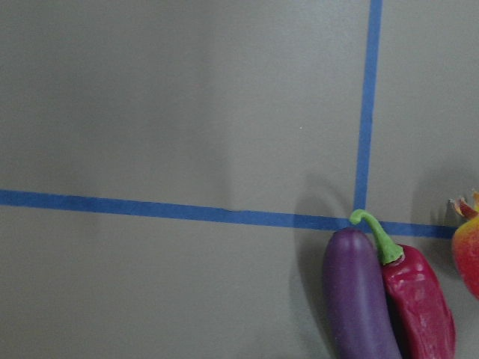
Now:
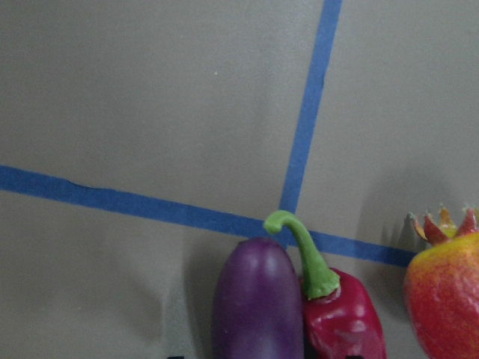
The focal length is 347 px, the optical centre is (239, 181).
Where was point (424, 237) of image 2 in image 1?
[462, 215]
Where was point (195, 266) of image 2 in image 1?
[304, 254]
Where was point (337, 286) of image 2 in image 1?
[401, 254]
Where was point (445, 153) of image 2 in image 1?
[470, 151]
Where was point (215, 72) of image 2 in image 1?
[300, 126]
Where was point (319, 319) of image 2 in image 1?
[392, 276]
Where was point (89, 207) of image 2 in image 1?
[236, 223]
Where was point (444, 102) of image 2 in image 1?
[464, 114]
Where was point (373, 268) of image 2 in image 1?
[428, 242]
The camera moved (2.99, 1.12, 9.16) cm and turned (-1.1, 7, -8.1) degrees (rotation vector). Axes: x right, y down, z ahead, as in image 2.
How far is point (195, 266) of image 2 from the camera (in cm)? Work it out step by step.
Match in image 1: (304, 254)
Lens distortion: small
With the camera's turn undone = (304, 254) rotated by (1.1, -7, 8.1) degrees = (251, 251)
Shift in x = 251 - 195 = 56 px
Pixels from centre = 251 - 239 = 12 px
Depth = (focal length * move right - pixels from centre * move ahead) / shift = (347 * 2.99 - 12 * 9.16) / 56 = (1037.53 - 109.92) / 56 = 927.61 / 56 = 16.6 cm
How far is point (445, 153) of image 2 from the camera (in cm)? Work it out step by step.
Match in image 1: (470, 151)
Lens distortion: small
With the camera's turn undone = (470, 151) rotated by (1.1, -7, 8.1) degrees = (416, 174)
Shift in x = 416 - 445 = -29 px
Pixels from centre = 416 - 239 = 177 px
Depth = (focal length * move right - pixels from centre * move ahead) / shift = (347 * 2.99 - 177 * 9.16) / (-29) = (1037.53 - 1621.32) / (-29) = -583.79 / (-29) = 20.1 cm
